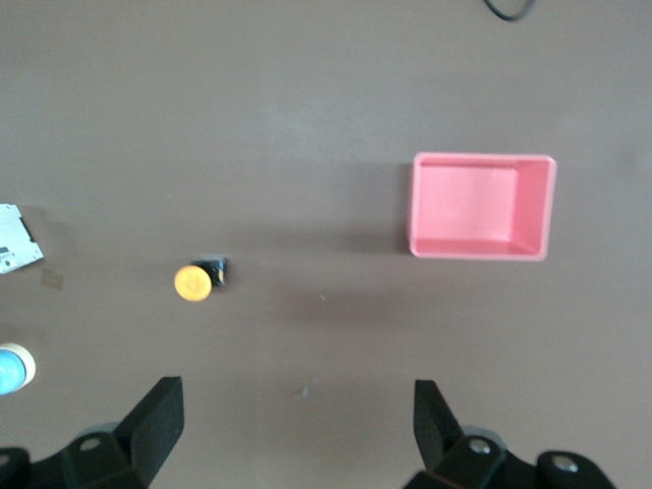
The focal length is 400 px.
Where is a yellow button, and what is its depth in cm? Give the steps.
Location: (194, 284)
Edge pixels: (174, 283), (211, 283)
Apparent size = 211 - 174 = 37 px
Actual size ≈ 4.0 cm
Depth = focal length × actual size / apparent size = 400 × 4.0 / 37 = 43.2 cm
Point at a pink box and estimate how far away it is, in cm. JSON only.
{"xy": [481, 206], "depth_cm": 48.2}
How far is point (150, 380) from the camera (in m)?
0.531
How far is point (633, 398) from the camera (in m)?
0.521
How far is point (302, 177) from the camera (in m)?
0.482
